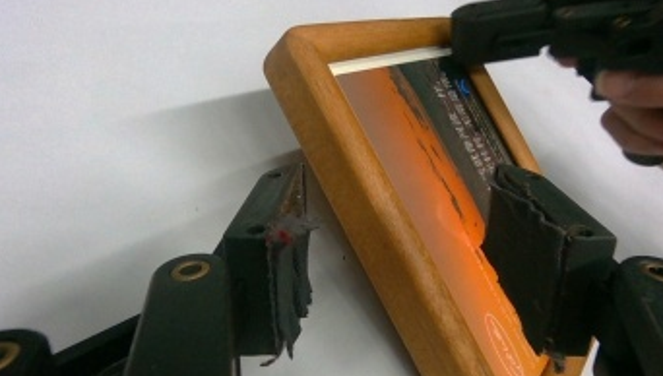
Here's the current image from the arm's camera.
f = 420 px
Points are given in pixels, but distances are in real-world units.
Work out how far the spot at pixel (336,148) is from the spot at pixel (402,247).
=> About 3.9 cm.
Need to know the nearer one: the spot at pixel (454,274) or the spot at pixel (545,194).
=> The spot at pixel (545,194).
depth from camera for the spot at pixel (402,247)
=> About 13.5 cm.
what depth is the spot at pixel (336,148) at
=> About 13.8 cm.
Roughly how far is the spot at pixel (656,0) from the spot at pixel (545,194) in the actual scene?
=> About 13.3 cm.
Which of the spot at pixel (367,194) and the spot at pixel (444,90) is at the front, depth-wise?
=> The spot at pixel (367,194).
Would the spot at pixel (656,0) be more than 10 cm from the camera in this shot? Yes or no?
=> Yes.
